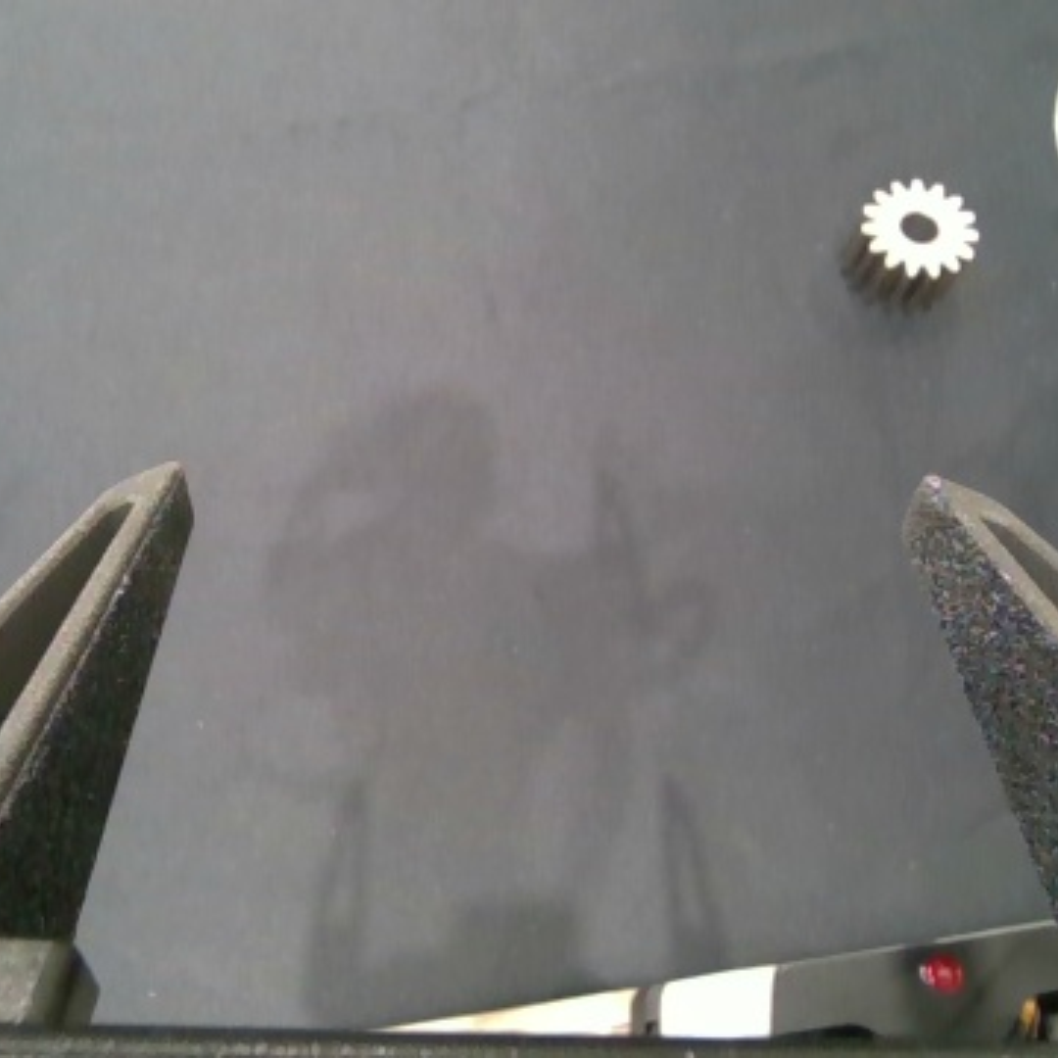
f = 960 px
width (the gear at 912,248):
0.039 metres
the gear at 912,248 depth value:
0.352 metres
